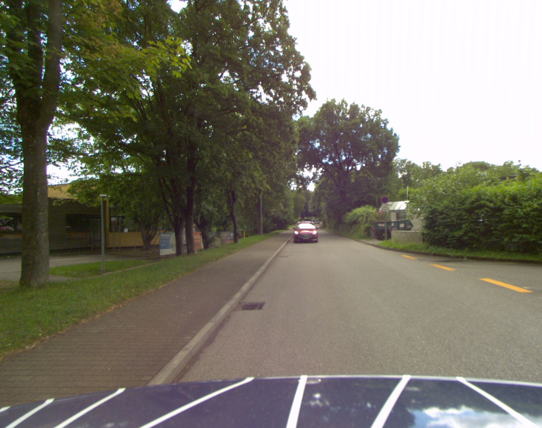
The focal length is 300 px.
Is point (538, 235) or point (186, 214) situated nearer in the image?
point (538, 235)

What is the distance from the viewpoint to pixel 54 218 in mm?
24216

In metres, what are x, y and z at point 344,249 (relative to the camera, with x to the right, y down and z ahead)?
(4.29, 2.05, 16.86)

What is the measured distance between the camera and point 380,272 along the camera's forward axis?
923 cm

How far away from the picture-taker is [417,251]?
43.9 feet

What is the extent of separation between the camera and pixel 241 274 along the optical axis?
9540mm

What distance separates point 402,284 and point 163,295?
574 centimetres

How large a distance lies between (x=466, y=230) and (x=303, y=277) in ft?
23.9

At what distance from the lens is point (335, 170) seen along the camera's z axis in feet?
162

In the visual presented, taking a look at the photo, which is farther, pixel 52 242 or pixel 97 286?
pixel 52 242

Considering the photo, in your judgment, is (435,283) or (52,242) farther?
(52,242)

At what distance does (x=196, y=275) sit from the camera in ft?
31.2

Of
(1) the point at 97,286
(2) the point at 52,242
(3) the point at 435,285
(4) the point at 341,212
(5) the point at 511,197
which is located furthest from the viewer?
(4) the point at 341,212

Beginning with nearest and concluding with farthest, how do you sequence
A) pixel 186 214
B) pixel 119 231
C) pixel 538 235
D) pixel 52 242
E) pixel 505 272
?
pixel 505 272
pixel 538 235
pixel 186 214
pixel 52 242
pixel 119 231

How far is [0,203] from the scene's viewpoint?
13493 millimetres

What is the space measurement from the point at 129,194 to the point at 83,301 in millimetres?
12477

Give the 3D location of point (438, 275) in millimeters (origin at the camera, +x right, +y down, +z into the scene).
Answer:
(4896, 1792, 8240)

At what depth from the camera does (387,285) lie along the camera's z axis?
737cm

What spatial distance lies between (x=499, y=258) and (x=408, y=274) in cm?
432

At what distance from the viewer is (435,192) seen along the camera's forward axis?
13.7 m

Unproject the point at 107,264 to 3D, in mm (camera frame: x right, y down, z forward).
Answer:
(-9513, 2996, 19205)

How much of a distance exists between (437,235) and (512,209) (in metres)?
3.12

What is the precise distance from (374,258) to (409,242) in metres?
3.39
